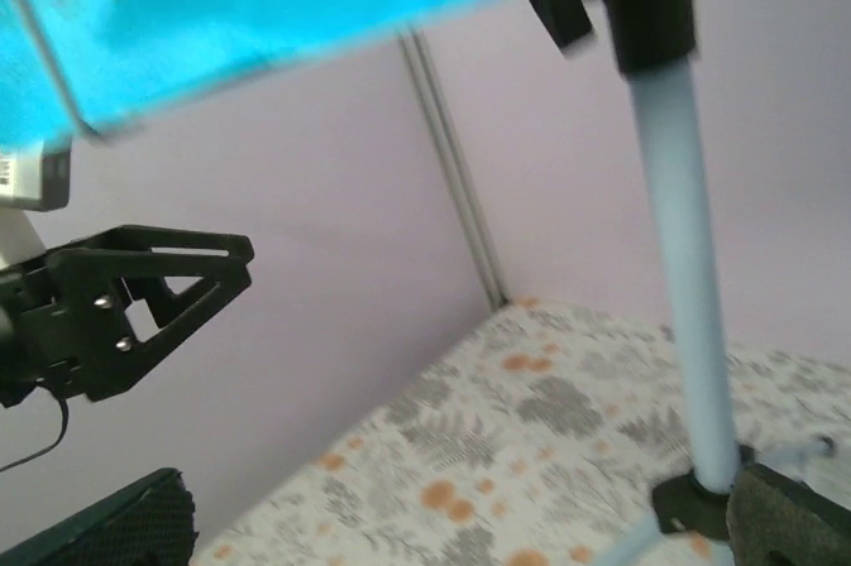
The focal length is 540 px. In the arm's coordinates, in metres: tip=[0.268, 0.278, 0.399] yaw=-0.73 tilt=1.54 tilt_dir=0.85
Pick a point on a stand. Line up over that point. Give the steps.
Stand: pixel (654, 41)
Where the gripper would land: below the image
Offset right in the image ≈ 0.072 m
Offset up in the image ≈ 0.106 m
Image right, in the arm's axes = (cos(yaw), sin(yaw)) = (cos(-0.73), sin(-0.73)) = (0.745, -0.667)
Image up, in the arm's axes = (-sin(yaw), cos(yaw)) = (0.667, 0.745)
Move = offset right × image right + offset up × image up = 0.072 × (0.745, -0.667) + 0.106 × (0.667, 0.745) = (0.124, 0.031) m
Goal = tip + move = (0.268, 0.278) + (0.124, 0.031) = (0.392, 0.309) m
Length of the move = √(0.124² + 0.031²) = 0.128 m
Lined up already (within 0.02 m)? 0.128 ≥ 0.02, so no
